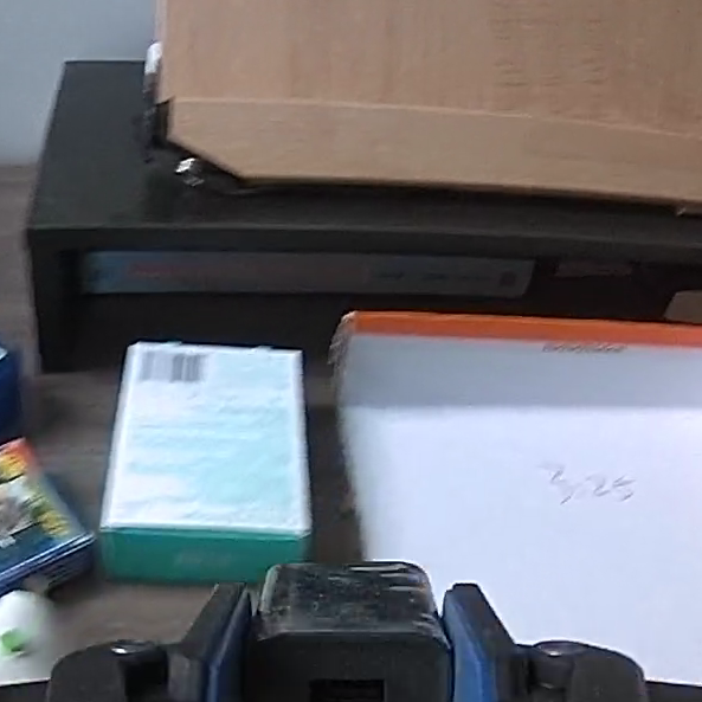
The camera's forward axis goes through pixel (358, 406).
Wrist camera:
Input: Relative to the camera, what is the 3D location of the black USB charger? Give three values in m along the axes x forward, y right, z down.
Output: (0.133, 0.001, 0.040)
